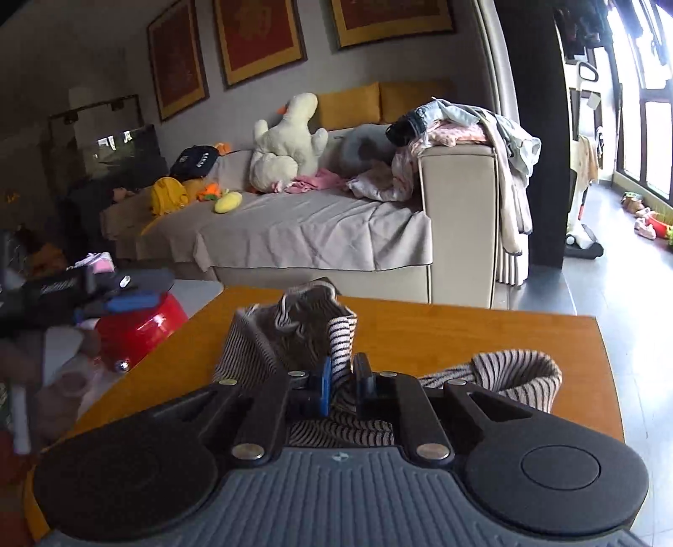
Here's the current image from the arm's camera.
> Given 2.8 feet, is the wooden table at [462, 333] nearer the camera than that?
yes
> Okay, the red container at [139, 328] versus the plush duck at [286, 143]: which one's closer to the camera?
the red container
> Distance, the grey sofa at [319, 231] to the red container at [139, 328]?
roughly 2.4 feet
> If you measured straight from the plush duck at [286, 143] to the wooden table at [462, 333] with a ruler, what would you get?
roughly 5.1 feet
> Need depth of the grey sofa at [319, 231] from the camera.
roughly 3.7 feet
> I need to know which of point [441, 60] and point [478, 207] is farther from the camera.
point [441, 60]
